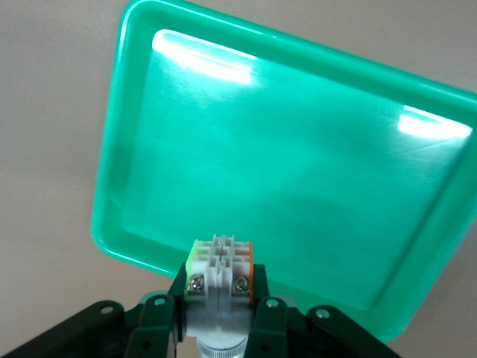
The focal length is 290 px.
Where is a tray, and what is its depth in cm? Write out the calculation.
Location: (299, 171)
Edges: (255, 254), (321, 46)
Size in pixels = √((321 - 255)² + (254 - 46)²) = 218 px
True size ≈ 20.8 cm
Distance = focal length × true size / size in pixels = 290 × 20.8 / 218 = 27.7 cm
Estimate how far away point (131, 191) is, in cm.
30.3
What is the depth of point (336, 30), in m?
0.238
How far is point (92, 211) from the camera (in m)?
0.317
